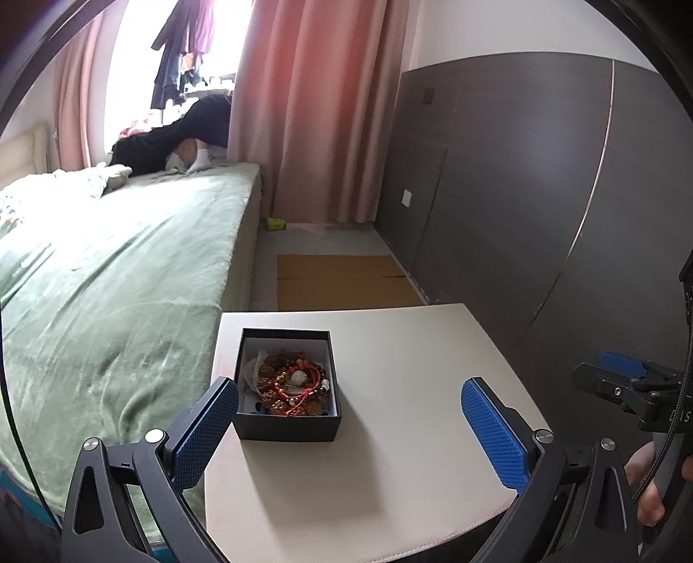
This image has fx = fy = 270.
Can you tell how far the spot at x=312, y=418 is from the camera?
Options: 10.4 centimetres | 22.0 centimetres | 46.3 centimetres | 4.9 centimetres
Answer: 22.0 centimetres
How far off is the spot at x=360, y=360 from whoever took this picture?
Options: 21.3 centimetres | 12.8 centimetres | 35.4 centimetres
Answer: 35.4 centimetres
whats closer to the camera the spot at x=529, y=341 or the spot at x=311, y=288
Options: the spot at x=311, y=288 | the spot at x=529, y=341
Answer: the spot at x=529, y=341
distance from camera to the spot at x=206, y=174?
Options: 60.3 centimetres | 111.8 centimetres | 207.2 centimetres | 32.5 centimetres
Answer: 111.8 centimetres
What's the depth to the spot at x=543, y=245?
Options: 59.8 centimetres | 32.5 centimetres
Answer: 59.8 centimetres
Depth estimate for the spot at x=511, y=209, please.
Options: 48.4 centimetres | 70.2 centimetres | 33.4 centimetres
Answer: 70.2 centimetres
